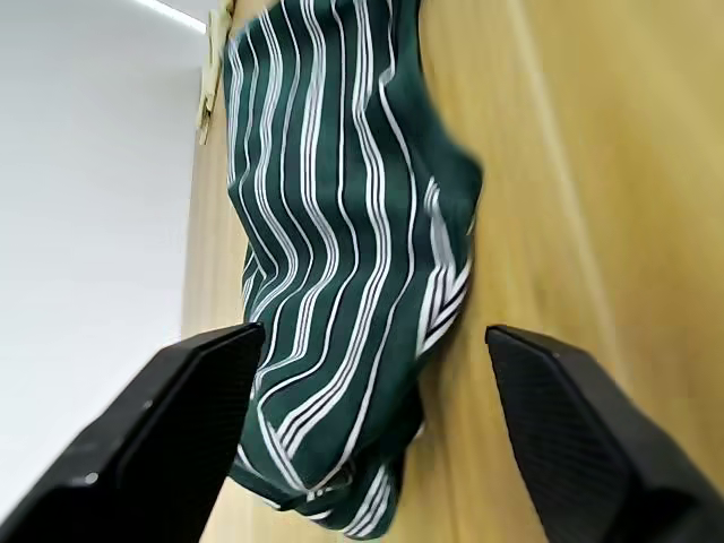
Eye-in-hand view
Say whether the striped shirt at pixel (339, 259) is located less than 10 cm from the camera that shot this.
no
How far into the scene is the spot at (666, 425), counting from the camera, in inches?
3.0 in
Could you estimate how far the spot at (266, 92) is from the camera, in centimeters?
25.7 cm
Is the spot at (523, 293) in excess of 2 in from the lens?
yes
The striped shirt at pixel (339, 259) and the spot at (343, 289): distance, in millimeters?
21 mm
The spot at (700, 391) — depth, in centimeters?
7.3 cm
